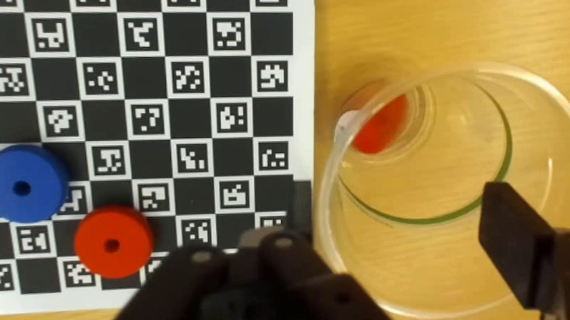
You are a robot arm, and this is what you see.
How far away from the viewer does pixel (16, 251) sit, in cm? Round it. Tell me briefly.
The depth of pixel (16, 251) is 27cm.
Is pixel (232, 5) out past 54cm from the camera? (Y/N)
N
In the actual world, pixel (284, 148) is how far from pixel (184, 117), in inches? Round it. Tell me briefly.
Straight-line distance, pixel (284, 148) to pixel (184, 117): 2in.
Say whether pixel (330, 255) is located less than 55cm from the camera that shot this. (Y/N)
Y
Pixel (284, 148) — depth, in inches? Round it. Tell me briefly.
The depth of pixel (284, 148) is 10in.
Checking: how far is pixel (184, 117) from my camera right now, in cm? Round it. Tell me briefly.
From the lens, pixel (184, 117) is about 25cm away.
